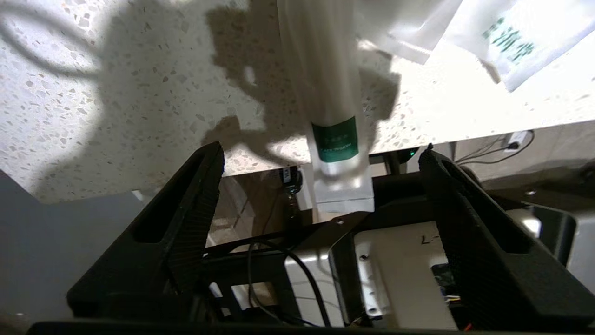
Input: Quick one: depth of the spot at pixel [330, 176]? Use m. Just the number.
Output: 0.194
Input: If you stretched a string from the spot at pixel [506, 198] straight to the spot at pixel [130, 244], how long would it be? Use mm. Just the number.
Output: 388
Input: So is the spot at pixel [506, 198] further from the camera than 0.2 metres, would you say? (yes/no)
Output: Yes
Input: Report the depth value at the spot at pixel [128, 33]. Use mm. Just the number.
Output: 145
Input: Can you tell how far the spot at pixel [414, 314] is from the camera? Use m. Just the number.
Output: 0.258
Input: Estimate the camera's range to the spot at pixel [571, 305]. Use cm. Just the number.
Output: 6.4
